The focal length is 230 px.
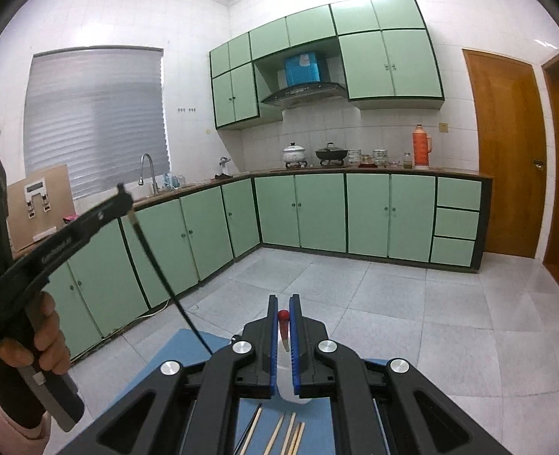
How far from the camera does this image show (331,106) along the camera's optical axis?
2116 mm

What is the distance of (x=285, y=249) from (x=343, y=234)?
2.131ft

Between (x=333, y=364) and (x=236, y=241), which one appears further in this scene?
(x=236, y=241)

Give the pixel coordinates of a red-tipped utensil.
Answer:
(284, 325)

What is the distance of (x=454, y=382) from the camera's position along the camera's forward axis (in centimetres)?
62.8

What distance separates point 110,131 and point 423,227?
262.4 cm

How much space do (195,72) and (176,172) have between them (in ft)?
3.954

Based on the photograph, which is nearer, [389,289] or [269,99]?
[389,289]

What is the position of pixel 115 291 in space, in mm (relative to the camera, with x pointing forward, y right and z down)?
(1167, -1044, 388)

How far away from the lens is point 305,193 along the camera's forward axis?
2.003 metres

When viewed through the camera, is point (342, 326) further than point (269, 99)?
No

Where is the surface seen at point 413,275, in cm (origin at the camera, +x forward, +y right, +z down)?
(153.0, 102.0, 34.8)

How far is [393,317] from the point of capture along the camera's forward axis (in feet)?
3.810

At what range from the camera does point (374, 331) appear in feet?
3.552

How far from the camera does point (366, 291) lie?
1.461 meters

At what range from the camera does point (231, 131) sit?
264.9 cm

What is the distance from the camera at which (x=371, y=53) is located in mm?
1355

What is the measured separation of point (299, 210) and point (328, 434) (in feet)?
6.214
